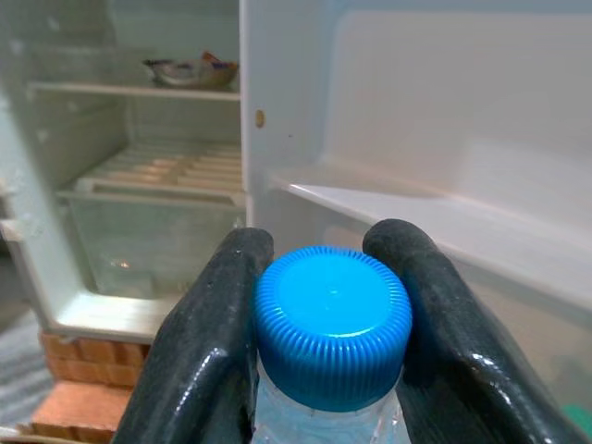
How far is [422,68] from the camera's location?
0.280 meters

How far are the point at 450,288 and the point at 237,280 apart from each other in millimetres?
38

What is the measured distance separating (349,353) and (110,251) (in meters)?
0.713

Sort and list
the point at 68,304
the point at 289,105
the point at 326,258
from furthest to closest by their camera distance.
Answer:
1. the point at 68,304
2. the point at 289,105
3. the point at 326,258

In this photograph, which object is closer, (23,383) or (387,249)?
(387,249)

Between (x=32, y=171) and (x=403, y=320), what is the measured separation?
674 millimetres

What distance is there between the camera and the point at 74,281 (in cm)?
70.1

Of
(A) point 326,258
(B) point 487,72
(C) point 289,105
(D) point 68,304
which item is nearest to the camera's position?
(A) point 326,258

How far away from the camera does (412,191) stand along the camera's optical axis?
0.310 meters

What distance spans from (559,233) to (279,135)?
0.221 m

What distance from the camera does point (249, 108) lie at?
0.308 meters

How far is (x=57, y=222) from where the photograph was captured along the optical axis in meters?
0.642

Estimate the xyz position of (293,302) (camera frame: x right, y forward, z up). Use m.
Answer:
(0.000, 0.068, -0.015)

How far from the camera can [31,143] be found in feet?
1.889

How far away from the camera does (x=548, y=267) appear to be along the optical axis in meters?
0.225

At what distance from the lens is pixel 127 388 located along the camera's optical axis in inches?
29.61

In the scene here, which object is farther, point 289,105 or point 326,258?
point 289,105

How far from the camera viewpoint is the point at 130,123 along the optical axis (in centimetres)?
84.5

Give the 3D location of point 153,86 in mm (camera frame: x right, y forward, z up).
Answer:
(-211, 558, 192)

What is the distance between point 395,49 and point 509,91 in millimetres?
88

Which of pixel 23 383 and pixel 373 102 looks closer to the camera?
pixel 373 102

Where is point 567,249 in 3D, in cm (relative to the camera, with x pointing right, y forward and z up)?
(17.0, 23.7, -2.1)

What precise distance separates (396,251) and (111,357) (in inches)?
30.89
